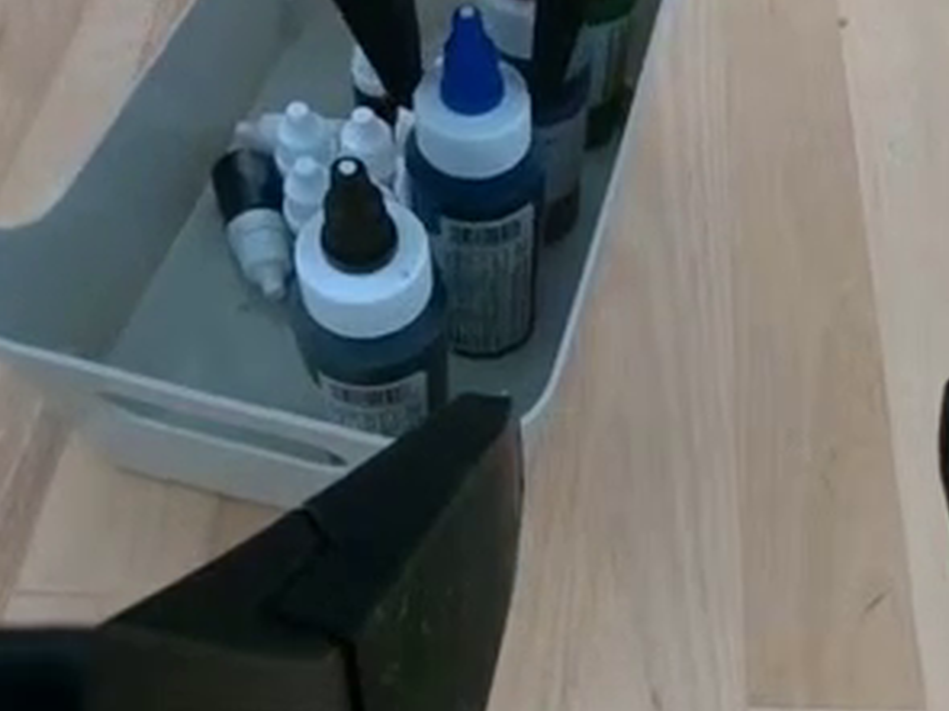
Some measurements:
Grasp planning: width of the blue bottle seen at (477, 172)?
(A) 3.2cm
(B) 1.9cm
(A)

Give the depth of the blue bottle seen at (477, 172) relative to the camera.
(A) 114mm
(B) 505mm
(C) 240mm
(C)

